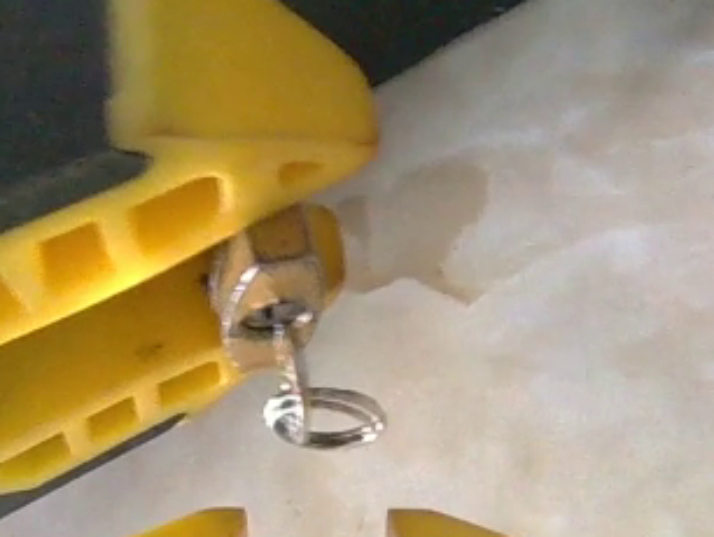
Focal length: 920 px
How far off is the surface at 197,131 from whoever took this picture? Round it. 9cm.
Tell me the distance from the viewpoint to the surface at 689,87. Round it. 14cm.
What's the distance to the surface at 166,339 from the camera position? Round it. 13cm.
am i right that the surface at 689,470 is further from camera than the surface at 50,136 Yep.
What's the camera's distance to the surface at 96,10? Round it. 9cm.
